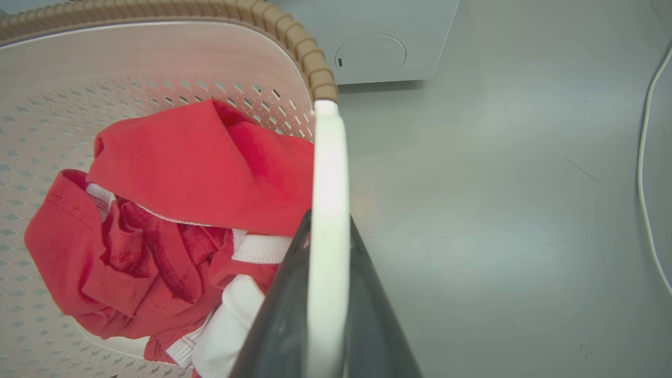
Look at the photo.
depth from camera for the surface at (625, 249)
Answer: About 312 millimeters
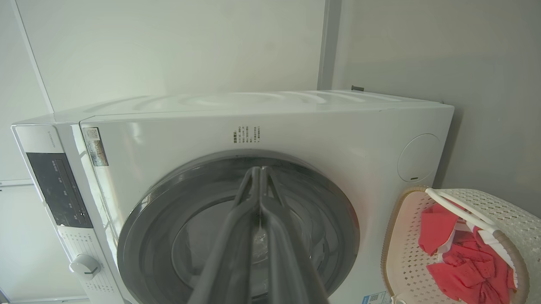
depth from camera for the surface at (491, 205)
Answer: About 320 millimeters
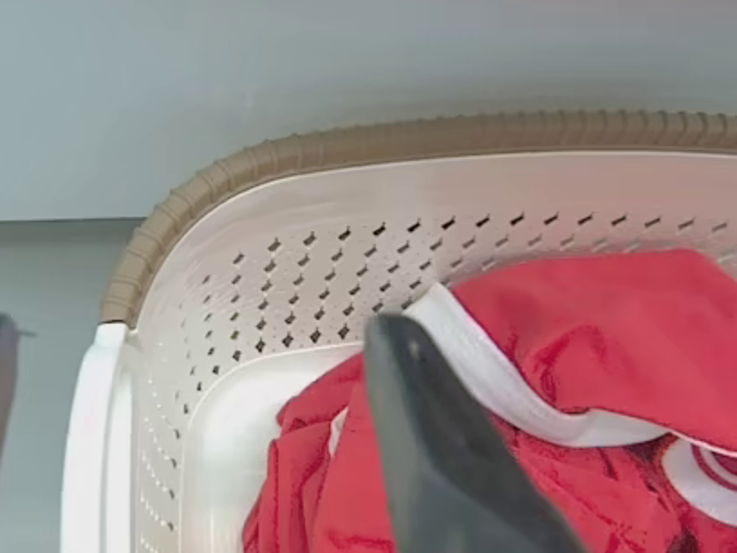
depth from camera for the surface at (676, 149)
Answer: About 309 millimeters
